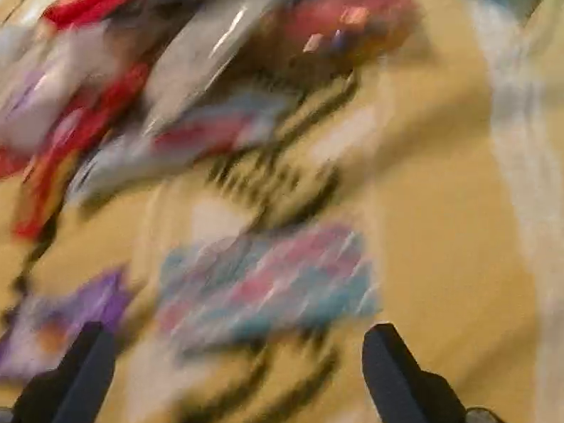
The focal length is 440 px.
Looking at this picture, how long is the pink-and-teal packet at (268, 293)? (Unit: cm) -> 8.2 centimetres
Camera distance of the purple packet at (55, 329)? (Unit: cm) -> 16.7 centimetres
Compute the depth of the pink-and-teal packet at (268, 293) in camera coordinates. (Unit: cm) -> 15.1 centimetres
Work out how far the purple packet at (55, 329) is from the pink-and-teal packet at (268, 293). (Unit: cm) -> 8.9 centimetres
